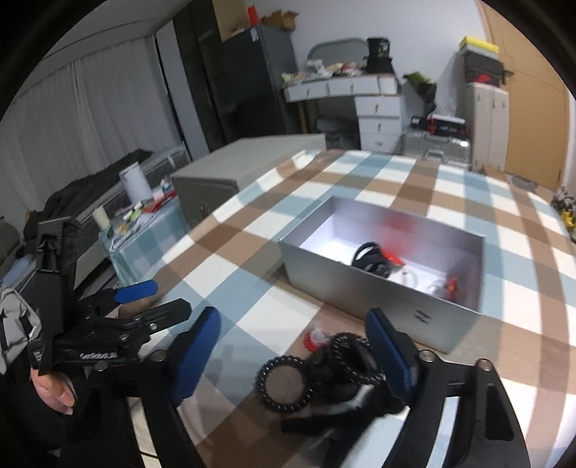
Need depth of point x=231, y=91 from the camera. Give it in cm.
178.1 centimetres or so.
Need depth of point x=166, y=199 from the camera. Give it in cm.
86.5 centimetres or so.
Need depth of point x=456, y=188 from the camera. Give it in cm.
34.1 centimetres or so.
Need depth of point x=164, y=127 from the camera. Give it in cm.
256.9 centimetres or so.
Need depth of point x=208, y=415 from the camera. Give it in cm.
14.3 centimetres or so.
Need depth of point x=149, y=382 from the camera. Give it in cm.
5.2 centimetres or so.
